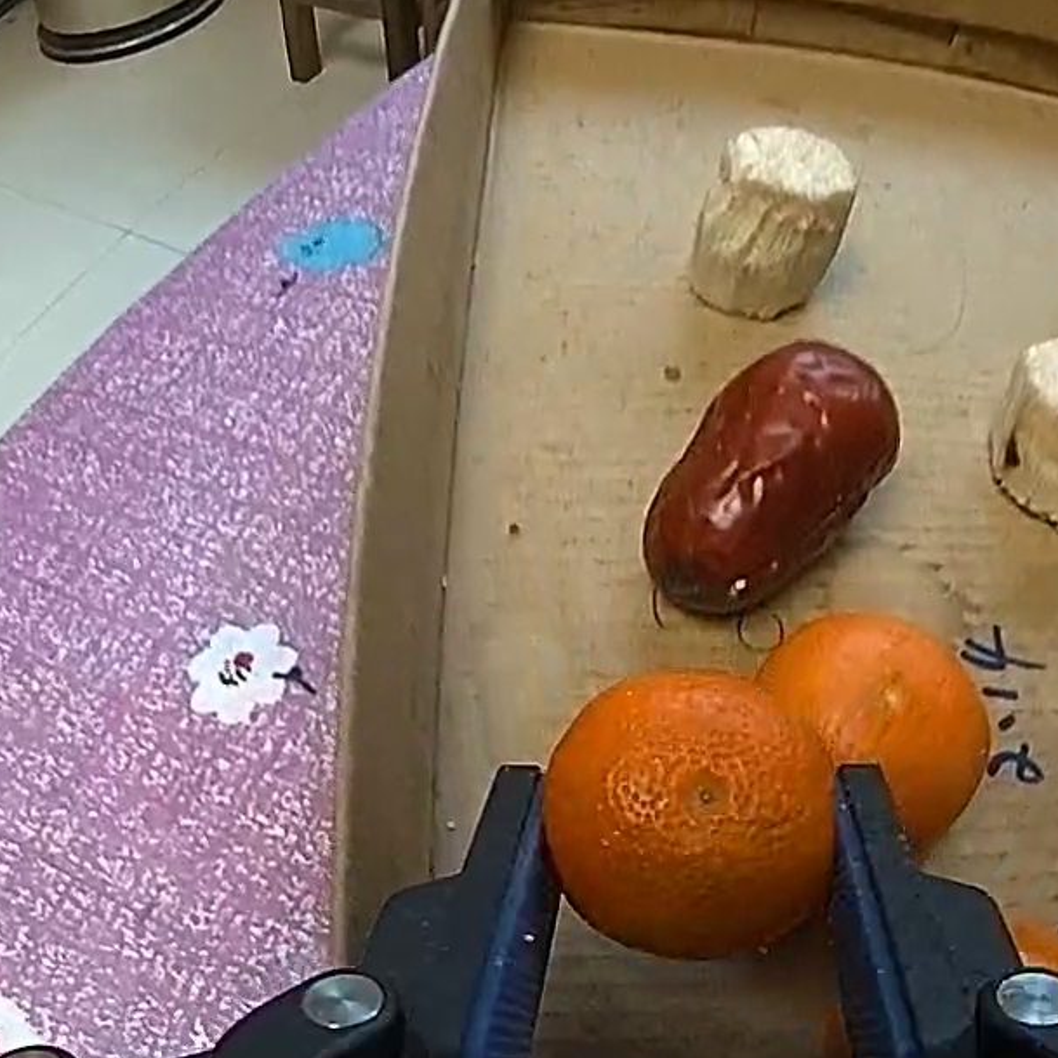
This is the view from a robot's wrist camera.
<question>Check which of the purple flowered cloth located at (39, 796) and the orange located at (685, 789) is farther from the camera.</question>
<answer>purple flowered cloth</answer>
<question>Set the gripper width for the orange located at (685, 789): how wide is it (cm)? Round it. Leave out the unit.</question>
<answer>3</answer>
